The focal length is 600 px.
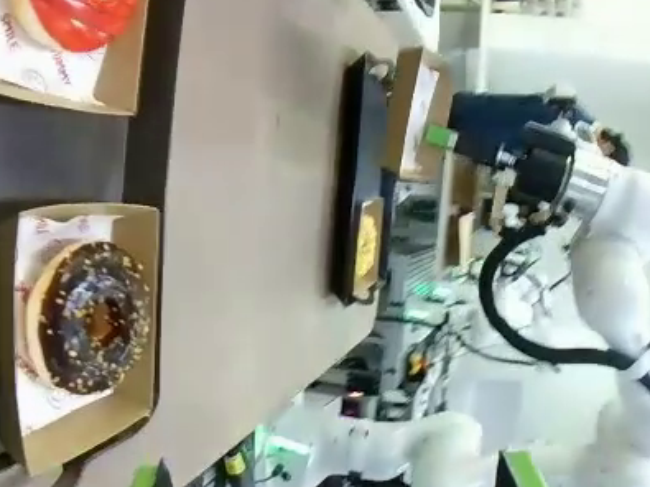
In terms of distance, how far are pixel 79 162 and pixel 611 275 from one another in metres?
0.571

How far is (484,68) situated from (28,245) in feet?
14.288

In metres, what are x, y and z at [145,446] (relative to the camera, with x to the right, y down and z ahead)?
(-0.147, 0.163, 0.450)

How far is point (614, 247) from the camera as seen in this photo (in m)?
0.654

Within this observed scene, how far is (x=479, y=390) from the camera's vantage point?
2573 millimetres

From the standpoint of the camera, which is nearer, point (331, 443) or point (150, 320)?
point (150, 320)

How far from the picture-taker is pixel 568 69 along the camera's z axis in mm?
4140

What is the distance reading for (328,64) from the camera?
30.73 inches

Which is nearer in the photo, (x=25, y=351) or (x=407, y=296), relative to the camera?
(x=25, y=351)

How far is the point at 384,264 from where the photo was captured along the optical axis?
1110mm

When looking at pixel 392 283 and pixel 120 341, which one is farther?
pixel 392 283

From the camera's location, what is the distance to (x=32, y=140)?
0.311 metres

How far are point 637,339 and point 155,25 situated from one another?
619mm

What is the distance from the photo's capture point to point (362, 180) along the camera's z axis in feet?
3.024

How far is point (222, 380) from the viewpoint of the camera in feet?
1.893

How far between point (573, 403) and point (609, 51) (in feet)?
8.603

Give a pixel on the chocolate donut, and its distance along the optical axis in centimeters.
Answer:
(89, 318), 32.9 centimeters

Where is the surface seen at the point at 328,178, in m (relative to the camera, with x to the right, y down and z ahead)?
(0.004, -0.091, 0.828)
